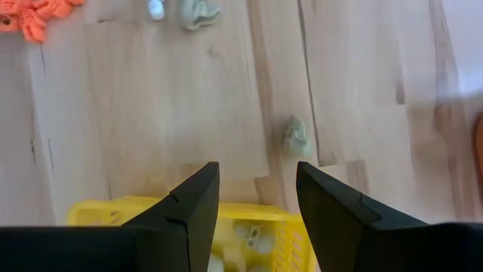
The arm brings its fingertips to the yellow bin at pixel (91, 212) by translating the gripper 3.9 inches to the left, 1.6 inches down and 1.0 inches forward.
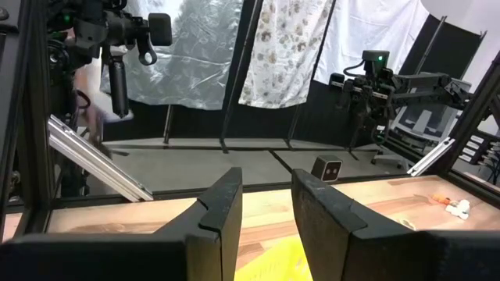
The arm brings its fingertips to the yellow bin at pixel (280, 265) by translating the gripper 1.0 inches to the right, 7.1 inches down and 4.8 inches forward.
